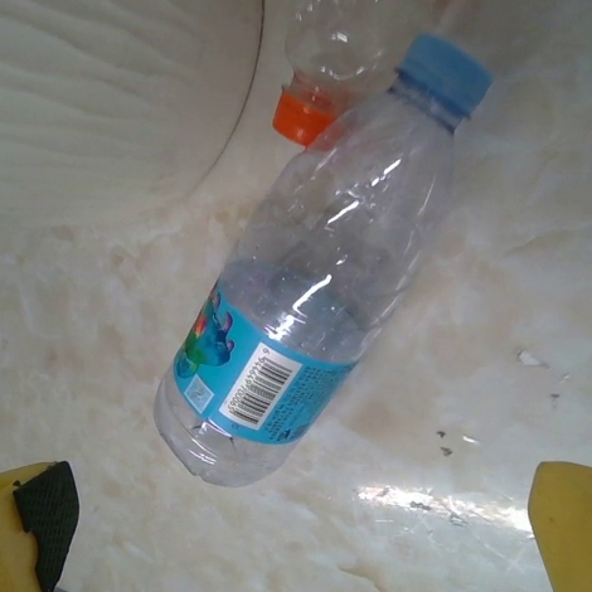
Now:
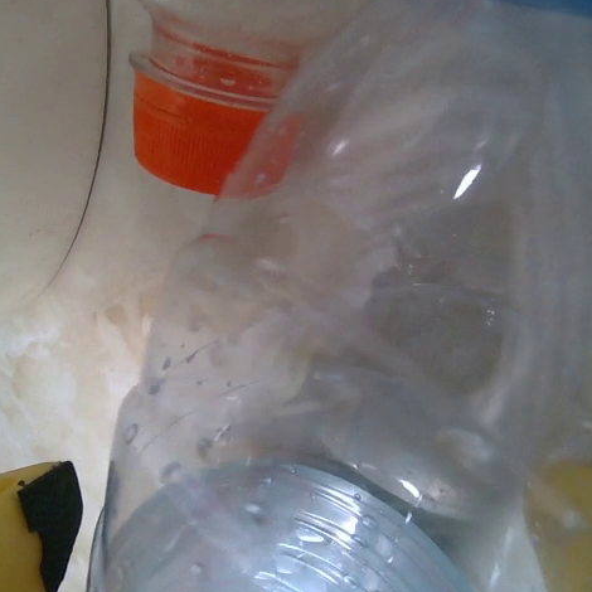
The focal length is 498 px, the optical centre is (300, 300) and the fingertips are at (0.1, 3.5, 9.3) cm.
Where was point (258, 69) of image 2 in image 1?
[331, 100]
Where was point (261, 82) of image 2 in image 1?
[331, 105]
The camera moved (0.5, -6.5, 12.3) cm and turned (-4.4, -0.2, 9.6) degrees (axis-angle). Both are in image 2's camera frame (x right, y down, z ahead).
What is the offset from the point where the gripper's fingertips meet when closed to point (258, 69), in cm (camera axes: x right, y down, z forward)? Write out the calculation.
Match in image 1: (331, 100)
Lens distortion: small, but there's too little parallax to triangulate reliably
Depth ≈ 8.5 cm
Right of the camera = (x − centre x) × depth / focal length = (258 − 300) × 8.5 / 498 = -0.7 cm
Down from the camera = (y − centre y) × depth / focal length = (69 − 300) × 8.5 / 498 = -3.9 cm
Offset = (right, down, depth) − fingertips = (-0.7, -3.9, 8.5) − (0.1, 3.5, 9.3) = (-0.8, -7.4, -0.8) cm
Between the fingers? no
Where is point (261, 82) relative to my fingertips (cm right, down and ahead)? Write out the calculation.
Match in image 1: (331, 105)
Lens distortion: small
Corrected for the turn = (331, 105) rotated by (4.4, 0.2, -9.6) degrees = (296, 57)
Parallax in x = 296 − 261 = 35 px
Pixels from centre = 296 − 300 = -4 px
Depth = (focal length × move right − pixels from centre × move ahead) / parallax = (498 × 0.5 − (-4) × 12.3) / 35 = (249 − (-49.2)) / 35 = 298.2 / 35 = 8.5 cm
Right of the camera = (x − centre x) × depth / focal length = (261 − 300) × 8.5 / 498 = -0.7 cm
Down from the camera = (y − centre y) × depth / focal length = (82 − 300) × 8.5 / 498 = -3.7 cm
Offset = (right, down, depth) − fingertips = (-0.7, -3.7, 8.5) − (0.1, 3.5, 9.3) = (-0.8, -7.2, -0.8) cm
Between the fingers? no
